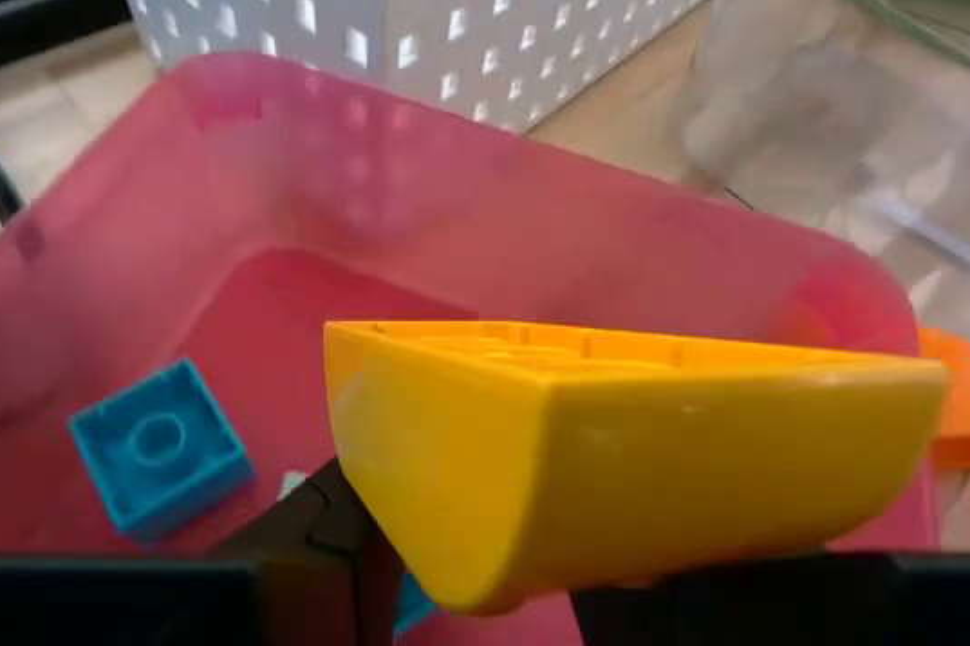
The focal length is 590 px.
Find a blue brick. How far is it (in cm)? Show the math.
Pixel: (161, 446)
Endpoints: (128, 388), (194, 515)
Span in the image = sqrt((194 - 128)^2 + (515 - 388)^2) = 143 px
Physical span ≈ 3.6 cm
Depth = focal length * physical span / span in the image = 590 * 3.6 / 143 = 14.9 cm
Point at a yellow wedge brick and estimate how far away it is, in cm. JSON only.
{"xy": [620, 455], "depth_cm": 3.6}
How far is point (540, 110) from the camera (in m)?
0.242
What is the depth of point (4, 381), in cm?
13.3
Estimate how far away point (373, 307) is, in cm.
19.5
